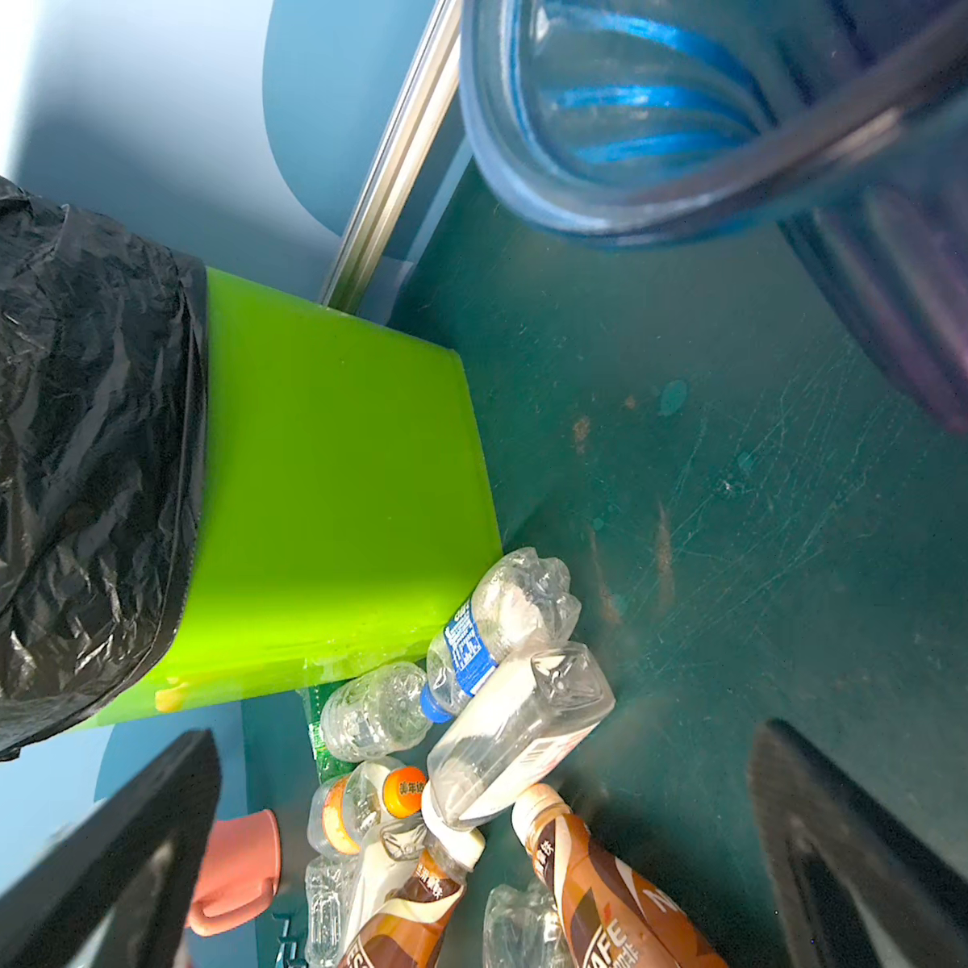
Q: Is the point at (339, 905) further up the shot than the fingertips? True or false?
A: False.
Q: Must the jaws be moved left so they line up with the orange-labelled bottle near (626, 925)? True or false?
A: false
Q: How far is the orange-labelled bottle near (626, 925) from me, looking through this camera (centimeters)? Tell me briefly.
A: About 24.2cm.
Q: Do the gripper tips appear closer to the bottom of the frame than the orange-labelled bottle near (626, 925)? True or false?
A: False.
